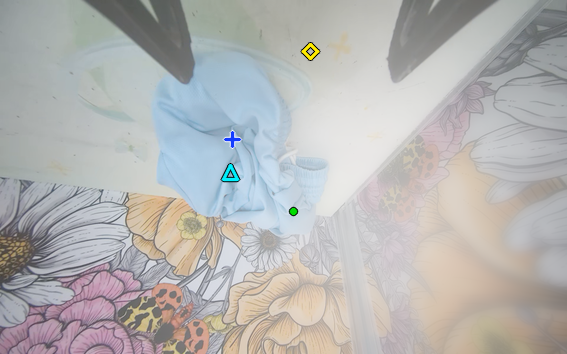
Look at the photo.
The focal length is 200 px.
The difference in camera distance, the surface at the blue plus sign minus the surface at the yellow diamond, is 43 mm.
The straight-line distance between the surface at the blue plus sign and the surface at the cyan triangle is 38 mm.
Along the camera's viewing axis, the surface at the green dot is 266 mm out.
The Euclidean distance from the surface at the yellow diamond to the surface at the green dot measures 173 mm.
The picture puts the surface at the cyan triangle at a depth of 245 mm.
